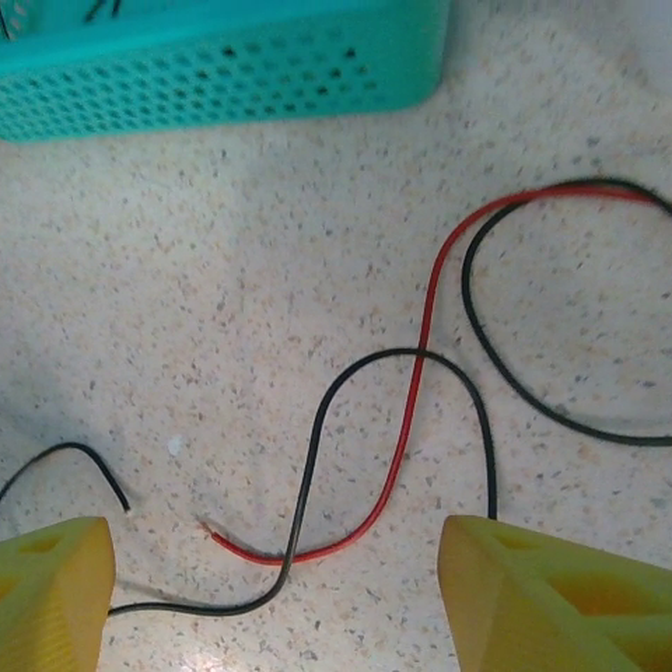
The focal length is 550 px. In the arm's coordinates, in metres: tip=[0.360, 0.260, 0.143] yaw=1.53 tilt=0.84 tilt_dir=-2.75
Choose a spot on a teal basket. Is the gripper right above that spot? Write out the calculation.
Teal basket: pixel (167, 70)
Spot straight below the gripper: (419, 520)
Gap right in the image ≈ -0.074 m
Gap up in the image ≈ 0.177 m
Image right, in the arm's axes = (cos(yaw), sin(yaw)) = (cos(1.53), sin(1.53)) = (0.041, 0.999)
Image up, in the arm's axes = (-sin(yaw), cos(yaw)) = (-0.999, 0.041)
Move = gap right * image right + gap up * image up = -0.074 * (0.041, 0.999) + 0.177 * (-0.999, 0.041) = (-0.180, -0.067) m
Goal = tip + move = (0.360, 0.260) + (-0.180, -0.067) = (0.180, 0.193) m
Length of the move = sqrt((-0.180)^2 + (-0.067)^2) = 0.192 m
Lined up (within 0.02 m)? 0.192 >= 0.02, so no
